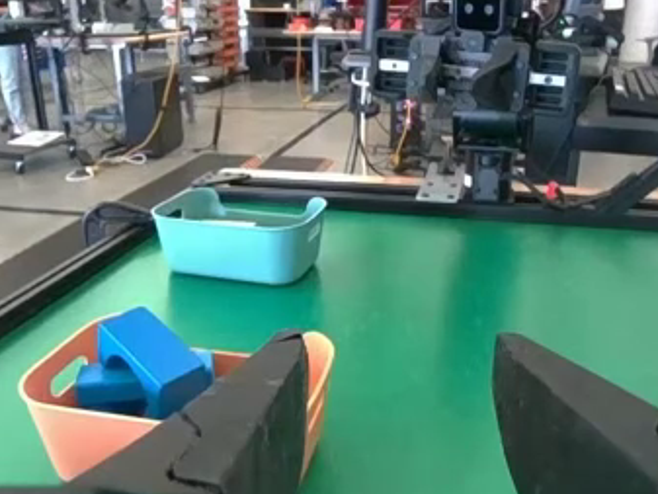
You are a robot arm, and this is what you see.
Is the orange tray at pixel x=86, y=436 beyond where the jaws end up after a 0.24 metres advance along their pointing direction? Nope
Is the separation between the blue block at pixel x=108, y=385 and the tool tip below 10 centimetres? Nope
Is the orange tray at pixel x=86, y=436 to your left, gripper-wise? Yep
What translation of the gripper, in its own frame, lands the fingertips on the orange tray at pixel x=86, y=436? Left: 0.139 metres, down: 0.138 metres, forward: 0.164 metres
